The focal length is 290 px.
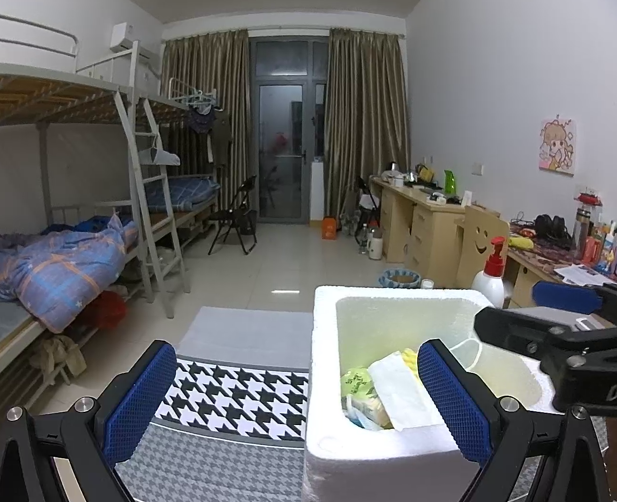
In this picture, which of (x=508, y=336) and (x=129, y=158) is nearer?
(x=508, y=336)

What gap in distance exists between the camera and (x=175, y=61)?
3109 mm

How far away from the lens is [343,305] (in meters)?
0.26

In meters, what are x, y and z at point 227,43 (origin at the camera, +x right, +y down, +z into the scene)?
(-1.041, -2.750, 3.057)

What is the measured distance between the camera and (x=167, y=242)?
8.297 ft

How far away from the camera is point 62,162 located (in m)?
1.76

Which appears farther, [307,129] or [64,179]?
[307,129]

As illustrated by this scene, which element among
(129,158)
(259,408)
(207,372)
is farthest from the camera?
(129,158)

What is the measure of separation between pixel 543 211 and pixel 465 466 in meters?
1.78

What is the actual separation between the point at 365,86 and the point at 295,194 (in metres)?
1.76

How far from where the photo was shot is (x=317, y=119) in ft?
11.88

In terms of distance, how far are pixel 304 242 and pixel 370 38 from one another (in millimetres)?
2879

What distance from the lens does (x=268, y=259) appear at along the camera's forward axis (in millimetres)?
2806

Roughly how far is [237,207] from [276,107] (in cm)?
154.7

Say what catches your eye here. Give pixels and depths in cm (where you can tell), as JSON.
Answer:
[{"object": "houndstooth cloth", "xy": [237, 402], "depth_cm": 32.1}, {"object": "yellow sponge", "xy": [409, 356]}, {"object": "white foam box", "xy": [389, 461], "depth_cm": 10.5}, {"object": "green packet", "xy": [354, 384], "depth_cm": 25.3}, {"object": "white tissue", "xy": [402, 394], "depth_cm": 20.7}]

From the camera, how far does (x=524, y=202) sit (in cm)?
146.9

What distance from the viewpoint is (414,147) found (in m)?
3.36

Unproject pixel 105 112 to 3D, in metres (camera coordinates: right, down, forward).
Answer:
(-1.643, -1.150, 1.765)
